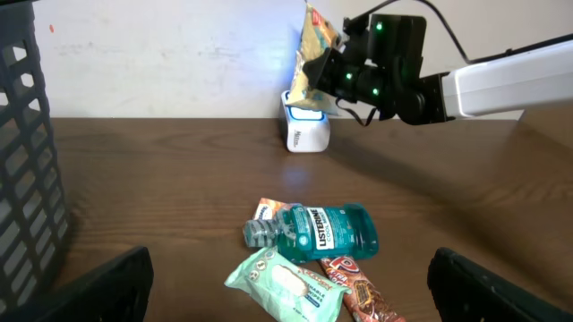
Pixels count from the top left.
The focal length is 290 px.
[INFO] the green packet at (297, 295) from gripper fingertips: 9.4 in
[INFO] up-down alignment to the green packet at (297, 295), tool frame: down 7.6 in
